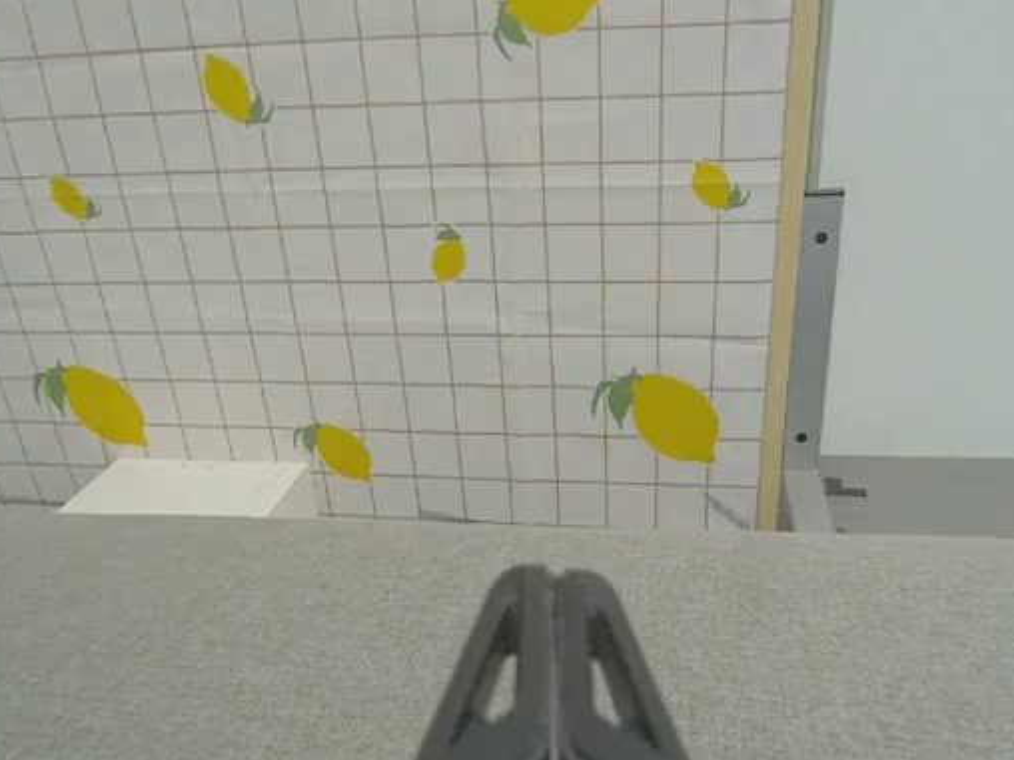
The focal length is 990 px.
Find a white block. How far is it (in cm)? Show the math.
Position in the image: (148, 485)
Opposite edges: (87, 486), (312, 490)
Size in the image = sqrt((312 - 87)^2 + (490 - 486)^2) = 225 px
True size ≈ 23.9 cm
Distance from the camera = focal length * true size / size in the image = 990 * 23.9 / 225 = 105.2 cm
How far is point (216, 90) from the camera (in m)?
0.854
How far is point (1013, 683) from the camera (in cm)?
33.7
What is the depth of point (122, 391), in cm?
102.5
